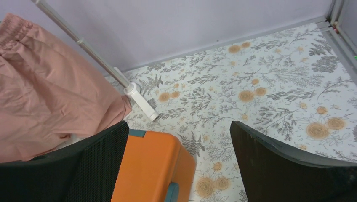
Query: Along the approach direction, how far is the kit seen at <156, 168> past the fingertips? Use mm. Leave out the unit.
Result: 35
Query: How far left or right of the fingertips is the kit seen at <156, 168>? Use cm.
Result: 4.2 to the left
